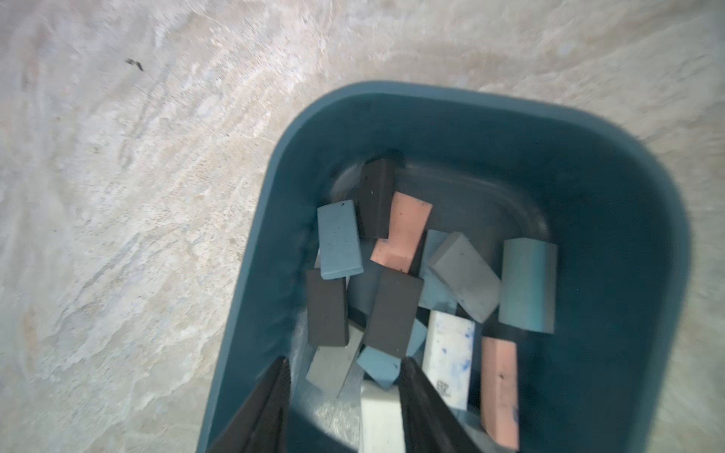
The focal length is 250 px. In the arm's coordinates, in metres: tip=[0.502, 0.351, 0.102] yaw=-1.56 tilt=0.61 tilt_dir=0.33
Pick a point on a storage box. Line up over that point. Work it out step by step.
Storage box: at (608, 196)
Going straight down, the gripper lands at: (368, 330)
Error right in the image ≈ 0.104 m
Error up in the image ≈ 0.063 m
Image right, in the arm's axes = (cos(yaw), sin(yaw)) = (cos(-1.56), sin(-1.56)) = (0.011, -1.000)
Image up, in the arm's axes = (-sin(yaw), cos(yaw)) = (1.000, 0.011)
Move = error right × image right + error up × image up = 0.104 × (0.011, -1.000) + 0.063 × (1.000, 0.011) = (0.064, -0.103) m
Target = tip + move = (0.502, 0.351) + (0.064, -0.103) = (0.566, 0.248) m
Distance to move = √(0.064² + (-0.103)²) = 0.121 m
Lined up already (within 0.02 m)? 0.121 ≥ 0.02, so no
